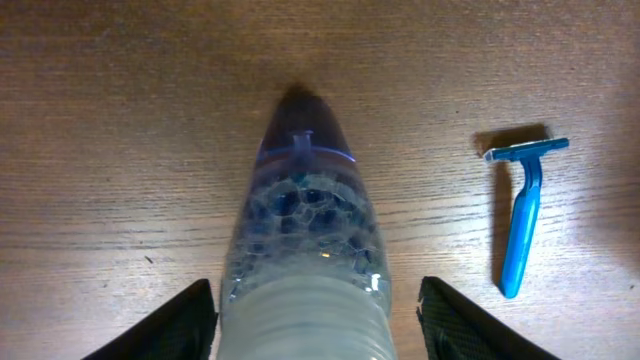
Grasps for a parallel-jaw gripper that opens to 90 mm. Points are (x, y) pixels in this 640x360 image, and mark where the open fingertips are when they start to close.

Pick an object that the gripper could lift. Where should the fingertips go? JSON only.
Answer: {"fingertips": [[485, 223], [538, 222]]}

